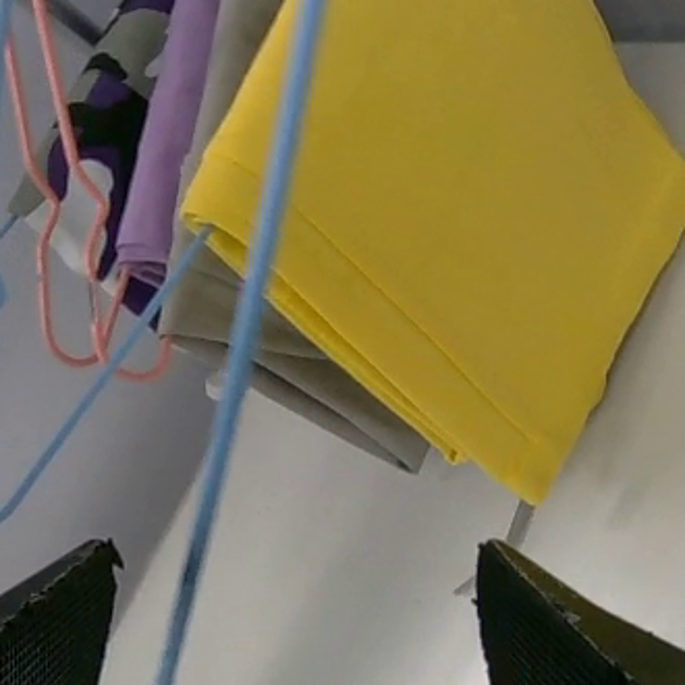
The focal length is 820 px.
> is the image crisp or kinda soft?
a bit soft and grainy
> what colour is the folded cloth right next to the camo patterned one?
It's light purple.
> Would the gripper have to move left or right to meet the yellow garment at (457, 206)?
right
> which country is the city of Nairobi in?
Kenya
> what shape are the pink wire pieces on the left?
They're thin wires bent into long, narrow loops.
> How far must the end effector move forward until its tips are level with the yellow garment at (457, 206)?
23.1cm
